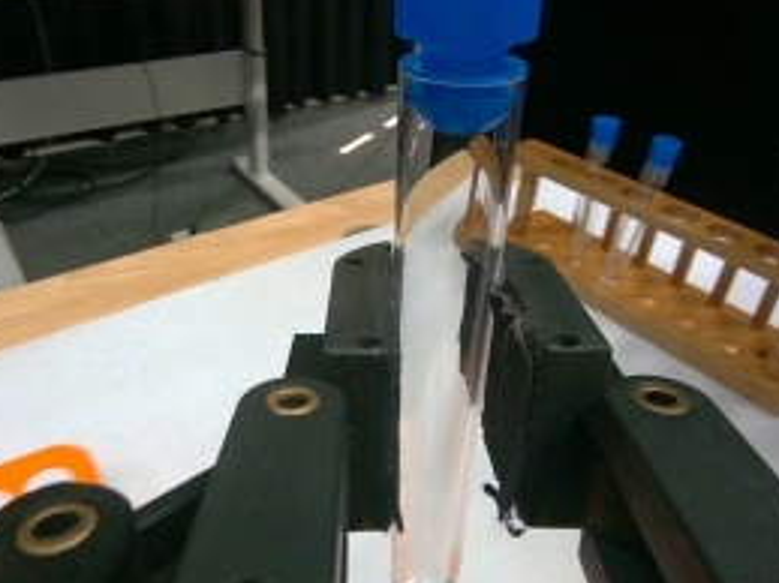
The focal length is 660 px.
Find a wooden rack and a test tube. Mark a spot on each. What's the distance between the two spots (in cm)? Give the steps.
Wooden rack: pixel (753, 356), depth ~ 40.8 cm
Test tube: pixel (666, 145), depth ~ 40.1 cm
Difference across the image ~ 14.3 cm
Depth difference = 40.8 - 40.1 = 0.7 cm
Total distance = sqrt(difference across the image**2 + depth difference**2) = sqrt(14.3**2 + 0.7**2) = 14.3 cm
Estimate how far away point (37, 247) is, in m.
1.650
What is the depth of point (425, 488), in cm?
9.5
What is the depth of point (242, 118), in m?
2.435
